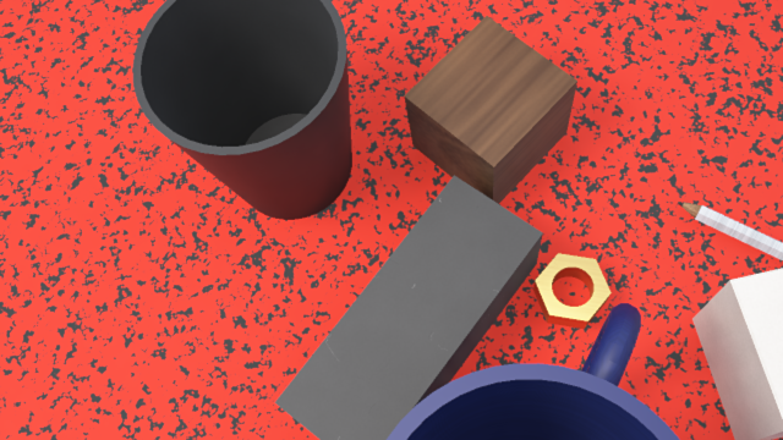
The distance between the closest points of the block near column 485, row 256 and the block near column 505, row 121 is 9 mm.
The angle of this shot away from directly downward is 22°.
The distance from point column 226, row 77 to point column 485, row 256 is 131 mm.
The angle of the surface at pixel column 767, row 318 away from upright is 90°.
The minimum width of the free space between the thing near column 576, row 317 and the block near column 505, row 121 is 35 mm.
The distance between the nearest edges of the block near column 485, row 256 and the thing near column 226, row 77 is 41 mm.
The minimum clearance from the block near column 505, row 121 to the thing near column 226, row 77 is 22 mm.
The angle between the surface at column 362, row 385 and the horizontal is 0°.
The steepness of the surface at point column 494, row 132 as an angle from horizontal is 0°.
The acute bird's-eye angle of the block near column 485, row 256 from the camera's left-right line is 52°.
